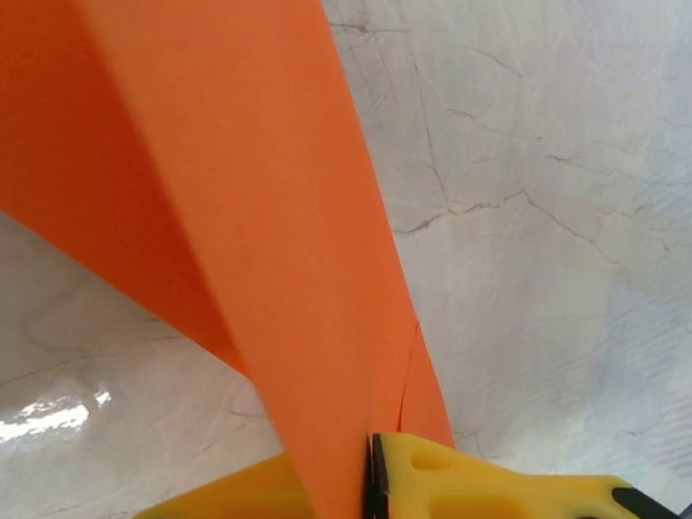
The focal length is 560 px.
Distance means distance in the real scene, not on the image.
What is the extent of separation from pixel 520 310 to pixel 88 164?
153mm

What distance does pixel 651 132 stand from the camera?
228 millimetres

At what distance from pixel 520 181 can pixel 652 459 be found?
278 millimetres

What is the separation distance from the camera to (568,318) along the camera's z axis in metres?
0.224

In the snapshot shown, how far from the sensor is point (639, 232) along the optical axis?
248 millimetres

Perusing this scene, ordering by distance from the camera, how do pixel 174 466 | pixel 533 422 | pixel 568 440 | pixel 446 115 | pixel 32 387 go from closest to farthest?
1. pixel 32 387
2. pixel 174 466
3. pixel 446 115
4. pixel 533 422
5. pixel 568 440

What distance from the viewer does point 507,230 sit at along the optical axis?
7.04 inches

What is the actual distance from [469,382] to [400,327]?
0.158 feet

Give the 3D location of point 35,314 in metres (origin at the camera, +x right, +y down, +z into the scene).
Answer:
(-0.052, 0.009, 0.095)

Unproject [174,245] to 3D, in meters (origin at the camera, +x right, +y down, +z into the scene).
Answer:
(-0.031, -0.003, 0.103)

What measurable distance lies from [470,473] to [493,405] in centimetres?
13.8

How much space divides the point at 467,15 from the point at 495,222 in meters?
0.062

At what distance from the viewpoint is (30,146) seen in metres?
0.086

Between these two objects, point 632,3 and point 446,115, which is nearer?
point 446,115

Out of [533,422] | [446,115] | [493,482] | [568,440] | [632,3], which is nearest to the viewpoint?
[493,482]

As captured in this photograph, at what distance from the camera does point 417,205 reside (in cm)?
14.8

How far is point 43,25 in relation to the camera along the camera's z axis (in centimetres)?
8.1

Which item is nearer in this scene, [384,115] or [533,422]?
[384,115]

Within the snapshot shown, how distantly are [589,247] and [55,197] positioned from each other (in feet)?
0.632

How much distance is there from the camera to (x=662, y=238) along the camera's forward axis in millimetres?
267

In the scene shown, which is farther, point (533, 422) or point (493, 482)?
point (533, 422)

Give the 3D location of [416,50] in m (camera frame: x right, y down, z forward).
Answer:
(0.017, -0.050, 0.133)

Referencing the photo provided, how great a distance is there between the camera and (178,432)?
0.395 feet
